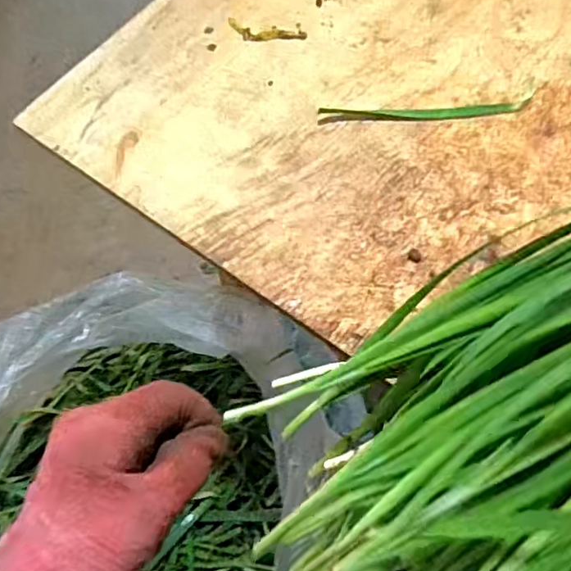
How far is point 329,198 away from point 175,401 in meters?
0.161

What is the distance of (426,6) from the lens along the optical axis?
409mm

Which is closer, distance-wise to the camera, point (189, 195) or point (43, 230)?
point (189, 195)

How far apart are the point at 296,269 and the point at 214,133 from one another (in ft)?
0.370

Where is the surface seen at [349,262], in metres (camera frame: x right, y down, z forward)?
(0.039, -0.014, 0.334)

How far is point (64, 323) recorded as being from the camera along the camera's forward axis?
0.575m

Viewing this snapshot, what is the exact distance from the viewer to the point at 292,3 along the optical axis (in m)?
0.416

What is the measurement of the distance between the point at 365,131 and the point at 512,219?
0.113m

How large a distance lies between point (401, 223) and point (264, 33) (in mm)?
181

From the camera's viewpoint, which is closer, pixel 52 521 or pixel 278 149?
pixel 52 521

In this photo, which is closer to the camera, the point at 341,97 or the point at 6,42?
the point at 341,97

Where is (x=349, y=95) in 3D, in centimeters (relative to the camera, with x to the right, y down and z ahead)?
(4.5, -13.3, 38.2)

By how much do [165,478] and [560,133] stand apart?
1.056ft

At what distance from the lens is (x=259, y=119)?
377 millimetres

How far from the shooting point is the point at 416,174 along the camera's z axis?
35.5 centimetres

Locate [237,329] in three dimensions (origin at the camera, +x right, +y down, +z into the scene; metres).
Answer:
(-0.043, 0.040, 0.512)

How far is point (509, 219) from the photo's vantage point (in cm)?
33.8

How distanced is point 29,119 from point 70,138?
0.033m

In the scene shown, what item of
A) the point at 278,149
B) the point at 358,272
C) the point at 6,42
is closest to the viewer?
the point at 358,272

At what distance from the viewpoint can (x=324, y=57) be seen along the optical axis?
0.396 m

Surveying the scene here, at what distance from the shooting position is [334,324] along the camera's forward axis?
319 millimetres

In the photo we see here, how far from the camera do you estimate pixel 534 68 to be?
381 mm

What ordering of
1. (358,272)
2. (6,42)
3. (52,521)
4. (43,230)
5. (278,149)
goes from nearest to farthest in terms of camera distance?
(52,521) < (358,272) < (278,149) < (43,230) < (6,42)
